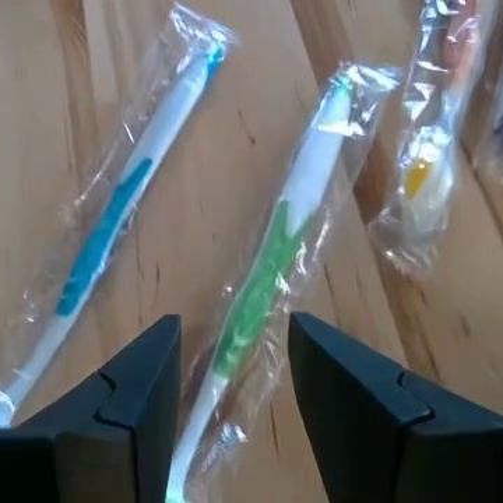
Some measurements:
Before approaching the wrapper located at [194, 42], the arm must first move 1 cm left and 7 cm up.
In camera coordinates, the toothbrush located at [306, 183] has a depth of 16 cm.
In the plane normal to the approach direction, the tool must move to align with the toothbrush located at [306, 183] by 3 cm right and 2 cm up.
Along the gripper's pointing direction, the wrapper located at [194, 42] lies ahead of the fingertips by 11 cm.
